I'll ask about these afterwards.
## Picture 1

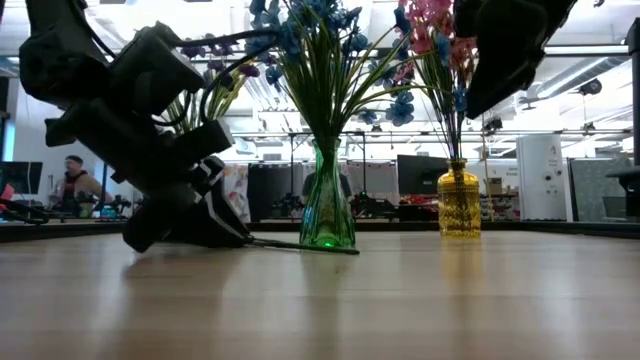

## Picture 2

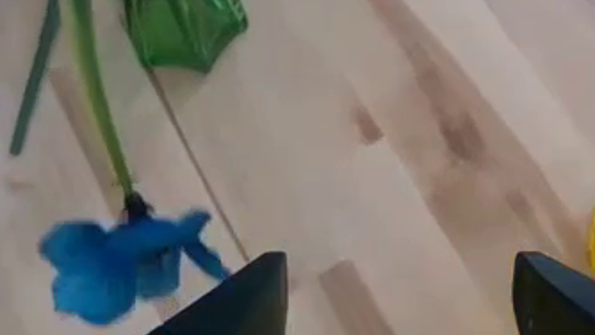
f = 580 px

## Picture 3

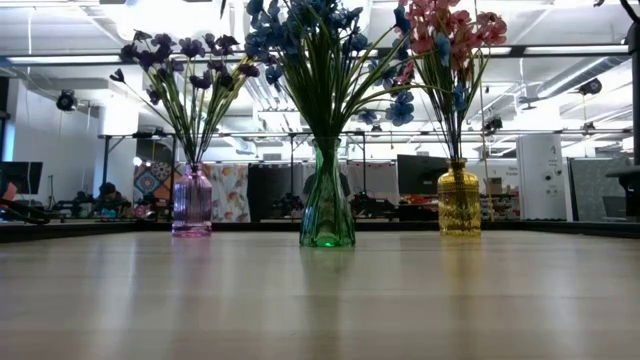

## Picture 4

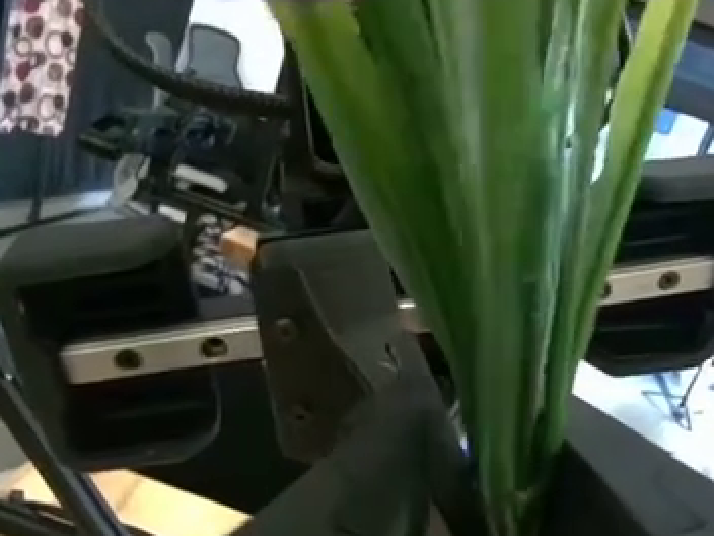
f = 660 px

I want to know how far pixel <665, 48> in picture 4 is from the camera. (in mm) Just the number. 86
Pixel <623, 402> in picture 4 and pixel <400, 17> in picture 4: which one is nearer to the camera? pixel <400, 17> in picture 4
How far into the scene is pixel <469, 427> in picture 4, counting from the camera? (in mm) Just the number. 95
